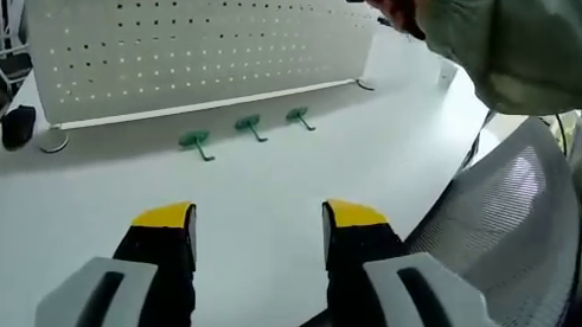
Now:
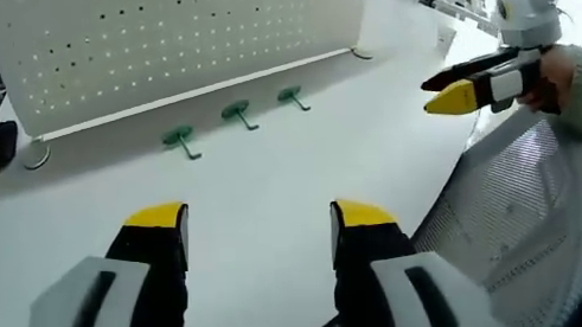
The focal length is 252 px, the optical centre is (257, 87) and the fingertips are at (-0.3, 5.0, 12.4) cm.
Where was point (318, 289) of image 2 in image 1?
[311, 286]
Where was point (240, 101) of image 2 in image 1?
[252, 115]
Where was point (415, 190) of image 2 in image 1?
[407, 202]
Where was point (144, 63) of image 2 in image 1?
[167, 71]
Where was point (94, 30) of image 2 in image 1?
[121, 34]
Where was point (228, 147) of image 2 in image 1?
[238, 155]
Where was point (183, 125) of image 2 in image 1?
[200, 131]
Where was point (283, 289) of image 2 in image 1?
[280, 284]
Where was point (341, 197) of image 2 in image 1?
[333, 198]
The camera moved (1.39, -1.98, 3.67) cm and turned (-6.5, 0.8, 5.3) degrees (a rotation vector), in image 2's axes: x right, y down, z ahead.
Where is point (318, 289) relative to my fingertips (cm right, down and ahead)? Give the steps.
Match in image 1: (311, 286)
Lens distortion: too large to triangulate
Depth ≈ 15.8 cm
Right of the camera ≈ 5.2 cm
Down from the camera ≈ 17.3 cm
Offset = (right, down, depth) - fingertips = (5.2, 17.3, 15.8) - (-0.3, 5.0, 12.4) = (5.5, 12.3, 3.4) cm
Between the fingers? no
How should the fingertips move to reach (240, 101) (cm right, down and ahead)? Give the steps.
Match in image 1: (252, 115)
Lens distortion: small
Corrected for the turn = (252, 115) rotated by (6.5, -0.8, -5.3) degrees = (250, 87)
Disparity in y = 87 - 101 = -14 px
Pixels from centre = 87 - 87 = 0 px
Depth = (focal length × move down - pixels from centre × move ahead) / disparity = (252 × (-1.98) - 0 × 3.67) / (-14) = (-498.96 - 0) / (-14) = -498.96 / (-14) = 35.6 cm
Right of the camera = (x - centre x) × depth / focal length = (240 - 257) × 35.6 / 252 = -2.4 cm
Down from the camera = (y - centre y) × depth / focal length = (101 - 87) × 35.6 / 252 = 2.0 cm
Offset = (right, down, depth) - fingertips = (-2.4, 2.0, 35.6) - (-0.3, 5.0, 12.4) = (-2.1, -3.0, 23.2) cm
Between the fingers? no
